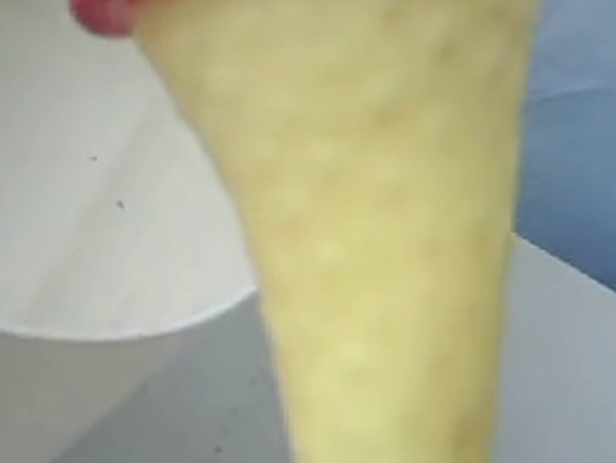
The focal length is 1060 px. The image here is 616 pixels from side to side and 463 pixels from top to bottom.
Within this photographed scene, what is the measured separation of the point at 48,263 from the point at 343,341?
0.887ft

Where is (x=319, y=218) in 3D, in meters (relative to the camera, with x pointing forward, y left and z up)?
(0.091, -0.001, 0.001)

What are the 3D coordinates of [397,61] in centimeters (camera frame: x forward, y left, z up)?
(8.8, -0.7, 1.4)

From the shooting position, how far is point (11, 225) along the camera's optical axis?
351 millimetres

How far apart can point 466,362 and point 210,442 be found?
26.2cm

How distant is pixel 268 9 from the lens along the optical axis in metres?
0.087

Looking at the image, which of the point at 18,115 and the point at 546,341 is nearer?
the point at 18,115

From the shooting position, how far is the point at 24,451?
0.767 ft

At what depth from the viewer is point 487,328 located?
9.6cm

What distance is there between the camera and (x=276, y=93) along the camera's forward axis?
89 mm

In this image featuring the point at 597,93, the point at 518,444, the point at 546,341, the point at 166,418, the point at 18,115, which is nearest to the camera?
the point at 166,418

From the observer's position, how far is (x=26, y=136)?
371mm

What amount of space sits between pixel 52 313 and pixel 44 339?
16.9 cm

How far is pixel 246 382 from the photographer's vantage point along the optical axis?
36.5 centimetres

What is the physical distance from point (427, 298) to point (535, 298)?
1.247ft

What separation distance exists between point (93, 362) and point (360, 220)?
0.106 metres

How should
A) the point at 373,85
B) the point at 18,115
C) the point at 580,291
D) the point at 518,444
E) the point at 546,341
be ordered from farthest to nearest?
the point at 580,291 > the point at 546,341 > the point at 518,444 > the point at 18,115 > the point at 373,85

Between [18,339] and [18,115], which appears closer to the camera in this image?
[18,339]

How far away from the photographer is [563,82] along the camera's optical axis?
1.823 ft

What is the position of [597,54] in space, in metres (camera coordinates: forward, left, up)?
(0.538, -0.148, 0.090)

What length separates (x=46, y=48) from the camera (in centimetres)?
39.2

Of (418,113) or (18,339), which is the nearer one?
(418,113)
